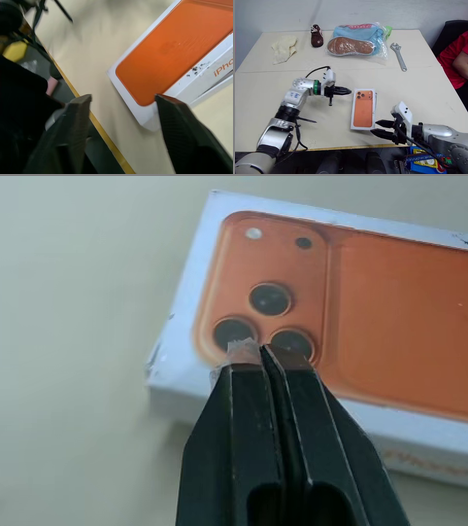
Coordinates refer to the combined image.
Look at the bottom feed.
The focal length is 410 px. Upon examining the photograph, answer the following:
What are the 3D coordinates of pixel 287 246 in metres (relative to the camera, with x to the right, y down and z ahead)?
(0.021, -0.041, 0.158)

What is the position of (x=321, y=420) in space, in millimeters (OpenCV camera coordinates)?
(14, 11, 66)

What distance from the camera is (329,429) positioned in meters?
0.065

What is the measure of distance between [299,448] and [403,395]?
0.076 metres

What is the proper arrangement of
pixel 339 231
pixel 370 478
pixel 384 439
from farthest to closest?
pixel 339 231, pixel 384 439, pixel 370 478

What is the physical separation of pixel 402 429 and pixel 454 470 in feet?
0.081

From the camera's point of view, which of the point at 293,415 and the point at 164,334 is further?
the point at 164,334

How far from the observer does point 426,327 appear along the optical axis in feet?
0.457

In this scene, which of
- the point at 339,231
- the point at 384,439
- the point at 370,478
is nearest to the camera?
the point at 370,478

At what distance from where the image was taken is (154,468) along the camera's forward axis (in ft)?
0.492

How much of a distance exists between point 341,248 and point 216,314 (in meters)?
0.060

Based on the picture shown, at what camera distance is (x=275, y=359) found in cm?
8.1

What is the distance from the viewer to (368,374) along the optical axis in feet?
0.420

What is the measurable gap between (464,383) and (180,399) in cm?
8.9

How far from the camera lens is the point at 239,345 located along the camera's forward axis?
9.3cm

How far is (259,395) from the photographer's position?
70 mm

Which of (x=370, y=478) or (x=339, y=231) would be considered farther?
(x=339, y=231)

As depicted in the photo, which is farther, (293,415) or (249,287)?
(249,287)

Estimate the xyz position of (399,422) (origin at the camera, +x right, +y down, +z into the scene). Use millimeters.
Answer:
(48, 21, 121)

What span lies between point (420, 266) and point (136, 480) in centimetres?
13.4

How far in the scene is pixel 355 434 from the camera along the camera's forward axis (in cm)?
6.6

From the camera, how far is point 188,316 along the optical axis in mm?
137

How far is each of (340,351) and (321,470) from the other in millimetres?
77
